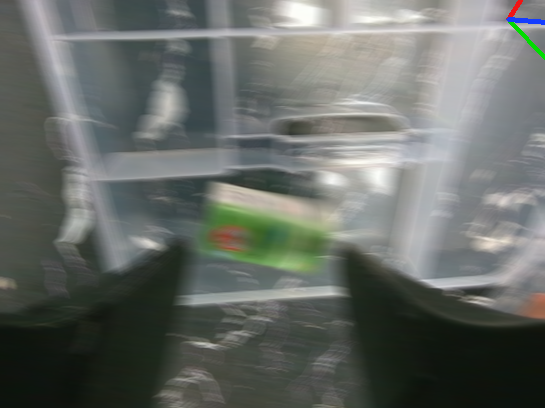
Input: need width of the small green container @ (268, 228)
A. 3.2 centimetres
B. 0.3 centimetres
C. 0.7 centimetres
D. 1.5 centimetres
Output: A
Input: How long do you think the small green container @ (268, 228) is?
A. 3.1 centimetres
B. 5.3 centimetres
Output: B
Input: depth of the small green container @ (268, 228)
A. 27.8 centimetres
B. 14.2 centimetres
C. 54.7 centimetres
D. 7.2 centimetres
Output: B
